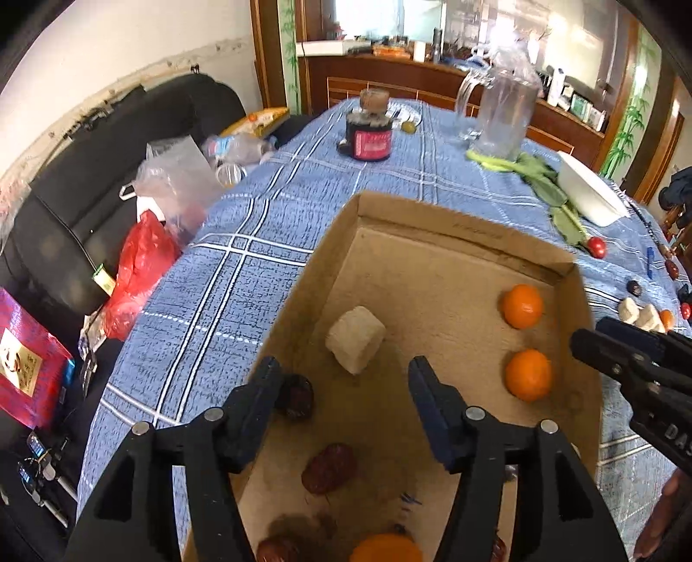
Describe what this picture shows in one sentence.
Black gripper fingers hover over a shallow cardboard box holding orange fruits, dark reddish-brown items and a pale chunk, on a table with a blue patterned cloth in a cluttered room.
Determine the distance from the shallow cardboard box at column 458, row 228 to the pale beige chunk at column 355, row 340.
Around 12.6 centimeters.
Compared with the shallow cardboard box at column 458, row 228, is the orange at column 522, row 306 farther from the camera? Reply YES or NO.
NO.
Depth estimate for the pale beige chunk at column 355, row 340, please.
Around 13.9 centimeters.
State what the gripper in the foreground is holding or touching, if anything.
The gripper doesn't appear to be holding anything; its fingers are open above the cardboard box.
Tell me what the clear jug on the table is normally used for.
It is normally used for holding and pouring drinks such as water or juice.
